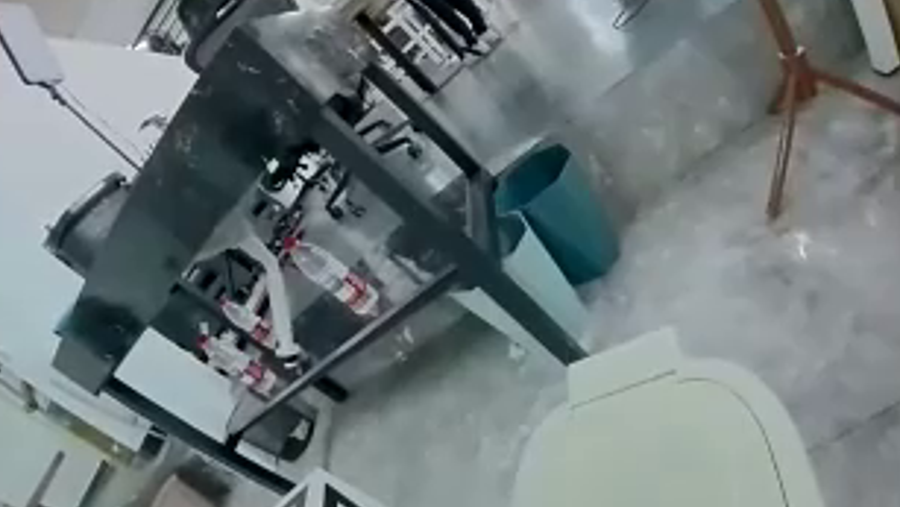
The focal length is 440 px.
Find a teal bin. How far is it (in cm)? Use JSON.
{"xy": [590, 235], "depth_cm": 99.0}
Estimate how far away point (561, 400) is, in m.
0.939
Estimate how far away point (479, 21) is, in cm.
246.7
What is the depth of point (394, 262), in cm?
104.8
